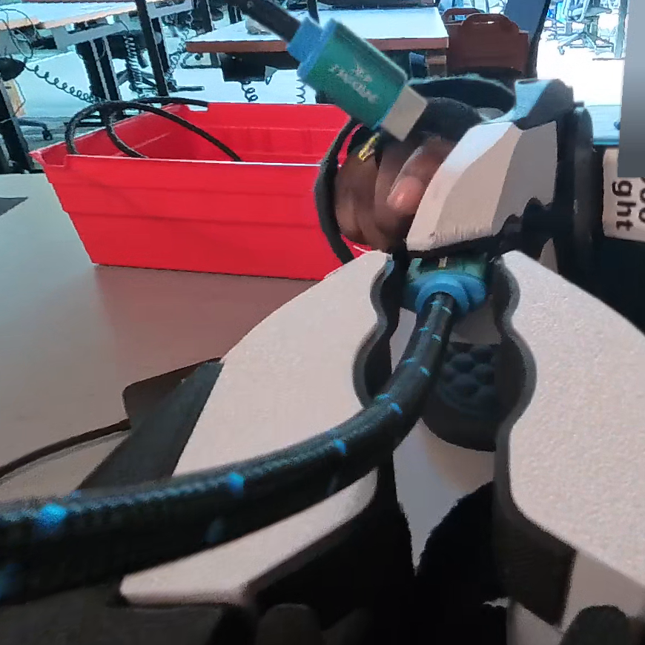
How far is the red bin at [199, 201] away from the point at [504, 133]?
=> approximately 14.4 inches
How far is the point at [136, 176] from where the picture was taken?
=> approximately 19.5 inches
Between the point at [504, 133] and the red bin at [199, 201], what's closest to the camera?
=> the point at [504, 133]
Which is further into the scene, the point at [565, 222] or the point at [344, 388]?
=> the point at [565, 222]
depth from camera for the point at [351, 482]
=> approximately 3.0 inches
